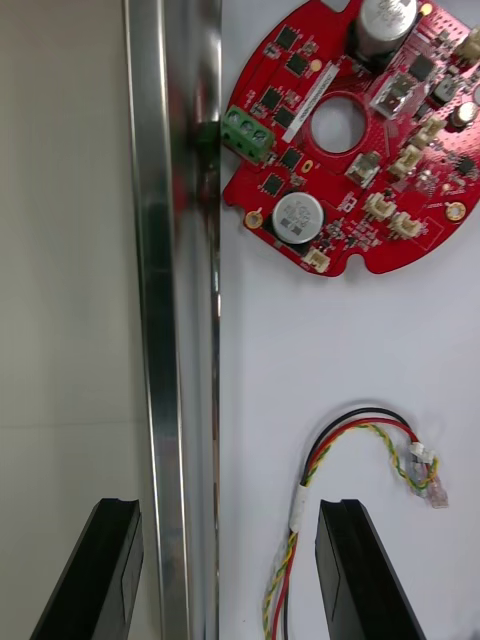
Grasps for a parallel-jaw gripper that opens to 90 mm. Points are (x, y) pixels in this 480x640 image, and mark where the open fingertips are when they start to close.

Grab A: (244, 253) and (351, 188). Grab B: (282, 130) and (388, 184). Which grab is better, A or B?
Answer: A

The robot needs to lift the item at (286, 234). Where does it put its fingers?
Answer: [[248, 191], [342, 252]]

